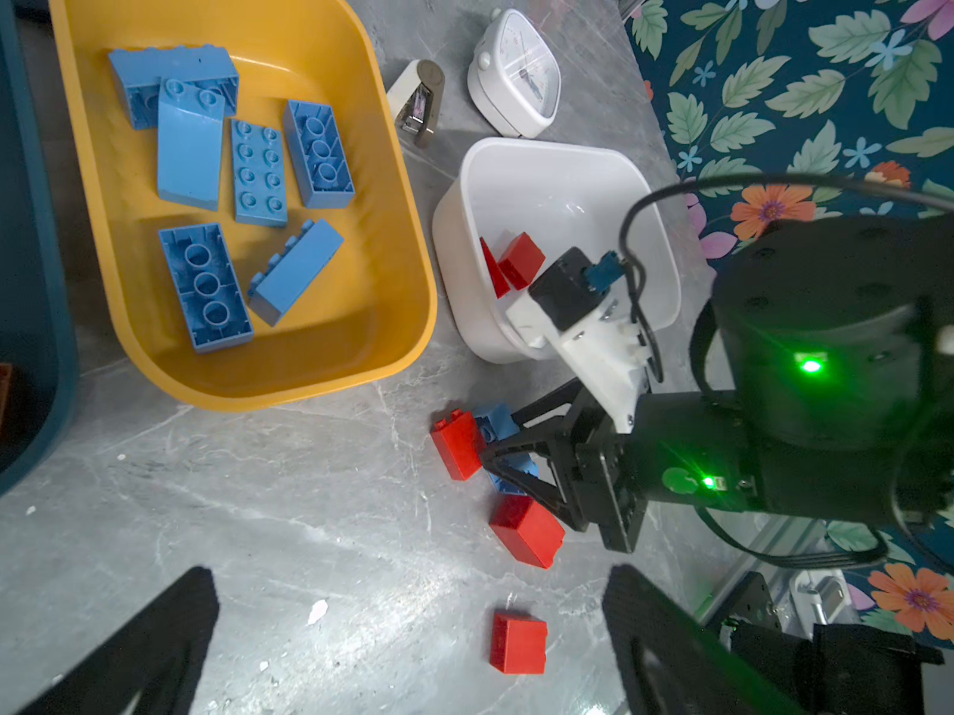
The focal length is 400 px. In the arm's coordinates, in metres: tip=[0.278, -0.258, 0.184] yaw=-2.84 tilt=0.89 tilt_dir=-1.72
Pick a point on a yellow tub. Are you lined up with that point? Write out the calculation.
Yellow tub: pixel (261, 395)
Going straight down, the gripper lands at: (285, 530)
Error right in the image ≈ -0.030 m
Error up in the image ≈ 0.059 m
Image right, in the arm's axes = (cos(yaw), sin(yaw)) = (cos(-2.84), sin(-2.84)) = (-0.955, -0.297)
Image up, in the arm's axes = (-sin(yaw), cos(yaw)) = (0.297, -0.955)
Move = error right * image right + error up * image up = -0.030 * (-0.955, -0.297) + 0.059 * (0.297, -0.955) = (0.046, -0.047) m
New position = tip + move = (0.278, -0.258) + (0.046, -0.047) = (0.324, -0.305) m
Length of the move = sqrt(0.046^2 + (-0.047)^2) = 0.066 m
Lined up (within 0.02 m)? 0.066 >= 0.02, so no
